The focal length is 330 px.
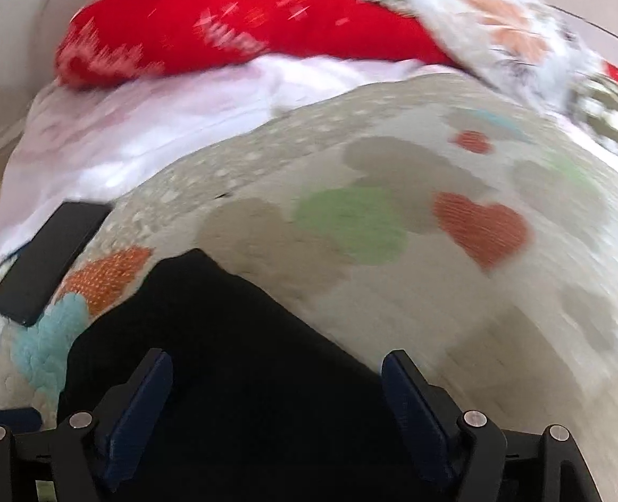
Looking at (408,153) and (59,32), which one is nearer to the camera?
(408,153)

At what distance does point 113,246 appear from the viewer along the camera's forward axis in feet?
0.857

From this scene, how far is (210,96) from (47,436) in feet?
1.828

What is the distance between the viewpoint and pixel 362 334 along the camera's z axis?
0.192m

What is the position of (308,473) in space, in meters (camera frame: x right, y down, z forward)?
(0.002, 0.096, 0.118)

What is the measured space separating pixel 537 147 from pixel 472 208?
0.176 m

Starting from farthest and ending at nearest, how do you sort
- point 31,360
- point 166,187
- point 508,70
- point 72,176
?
point 508,70
point 72,176
point 166,187
point 31,360

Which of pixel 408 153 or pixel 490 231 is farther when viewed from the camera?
pixel 408 153

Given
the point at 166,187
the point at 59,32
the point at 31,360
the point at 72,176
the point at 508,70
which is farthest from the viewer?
the point at 59,32

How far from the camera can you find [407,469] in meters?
0.115

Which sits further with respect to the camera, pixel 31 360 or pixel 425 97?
pixel 425 97

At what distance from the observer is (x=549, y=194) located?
0.266 meters

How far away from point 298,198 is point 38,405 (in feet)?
0.894

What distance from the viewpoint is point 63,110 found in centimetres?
58.4

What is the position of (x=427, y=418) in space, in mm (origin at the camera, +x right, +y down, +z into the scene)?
(33, 44, 76)

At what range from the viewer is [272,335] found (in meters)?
0.158

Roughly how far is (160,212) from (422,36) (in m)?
0.556

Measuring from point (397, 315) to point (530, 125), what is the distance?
1.253 feet

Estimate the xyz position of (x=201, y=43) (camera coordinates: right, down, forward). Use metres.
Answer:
(-0.202, -0.422, 0.535)

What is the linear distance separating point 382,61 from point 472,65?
185 mm

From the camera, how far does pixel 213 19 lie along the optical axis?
19.72 inches

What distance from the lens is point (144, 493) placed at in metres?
0.111

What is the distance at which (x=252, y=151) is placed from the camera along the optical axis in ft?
1.114
